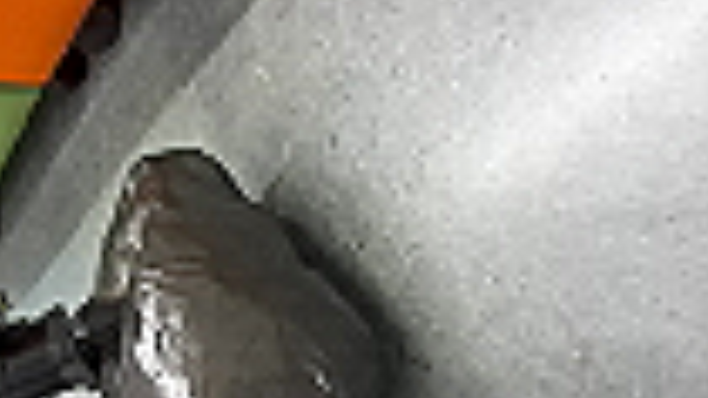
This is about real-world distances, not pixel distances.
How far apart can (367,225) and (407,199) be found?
5.4cm

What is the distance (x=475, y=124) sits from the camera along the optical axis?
50.1cm

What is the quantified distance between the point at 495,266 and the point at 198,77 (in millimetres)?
456

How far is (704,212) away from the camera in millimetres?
391

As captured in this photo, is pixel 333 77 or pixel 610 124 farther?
pixel 333 77

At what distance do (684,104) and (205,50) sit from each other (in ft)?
1.77

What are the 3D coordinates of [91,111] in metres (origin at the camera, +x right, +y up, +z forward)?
(-0.413, 0.138, 0.959)

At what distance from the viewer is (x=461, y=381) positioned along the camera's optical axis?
20.09 inches

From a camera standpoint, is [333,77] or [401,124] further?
[333,77]

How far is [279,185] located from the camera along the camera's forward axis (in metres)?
0.66

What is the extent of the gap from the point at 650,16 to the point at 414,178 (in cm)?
21.9

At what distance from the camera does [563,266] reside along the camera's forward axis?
0.45 meters

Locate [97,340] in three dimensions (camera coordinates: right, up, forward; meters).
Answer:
(-0.215, -0.119, 0.504)

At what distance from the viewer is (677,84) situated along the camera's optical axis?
0.40 metres

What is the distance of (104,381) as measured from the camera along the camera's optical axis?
1.651ft

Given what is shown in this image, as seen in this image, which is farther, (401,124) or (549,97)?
(401,124)

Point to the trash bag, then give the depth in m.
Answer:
[239,347], 0.449 m

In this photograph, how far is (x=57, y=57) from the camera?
806 mm
